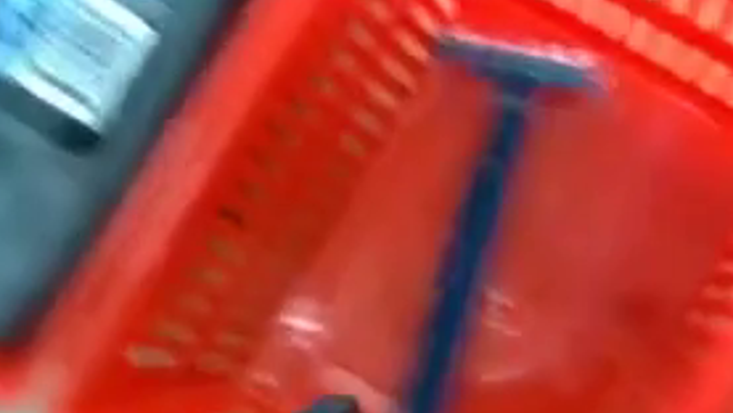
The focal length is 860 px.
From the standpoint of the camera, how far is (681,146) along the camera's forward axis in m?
0.209

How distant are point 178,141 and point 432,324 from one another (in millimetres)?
76

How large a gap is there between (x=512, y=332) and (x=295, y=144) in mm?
70

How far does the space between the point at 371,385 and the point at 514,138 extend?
0.073m

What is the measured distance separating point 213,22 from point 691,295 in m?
0.125

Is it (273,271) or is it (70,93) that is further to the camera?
(273,271)

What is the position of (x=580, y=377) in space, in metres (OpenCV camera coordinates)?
(0.053, 0.042, 0.208)

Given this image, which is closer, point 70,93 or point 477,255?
point 70,93

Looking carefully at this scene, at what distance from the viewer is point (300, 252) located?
225 mm

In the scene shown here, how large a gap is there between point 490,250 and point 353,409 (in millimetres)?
122

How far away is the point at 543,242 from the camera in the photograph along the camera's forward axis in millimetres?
216

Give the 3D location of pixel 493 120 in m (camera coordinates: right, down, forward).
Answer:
(0.033, -0.022, 0.224)

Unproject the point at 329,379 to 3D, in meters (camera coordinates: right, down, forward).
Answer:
(-0.009, 0.045, 0.226)

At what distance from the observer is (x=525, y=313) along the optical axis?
0.704 ft

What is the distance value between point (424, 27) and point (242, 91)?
0.057 metres

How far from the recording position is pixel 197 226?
0.621 feet

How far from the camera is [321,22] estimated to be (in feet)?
0.619

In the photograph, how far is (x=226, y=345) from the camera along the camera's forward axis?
21.9 cm

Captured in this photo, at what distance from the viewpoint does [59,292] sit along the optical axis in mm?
192

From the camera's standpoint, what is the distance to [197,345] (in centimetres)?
21.0
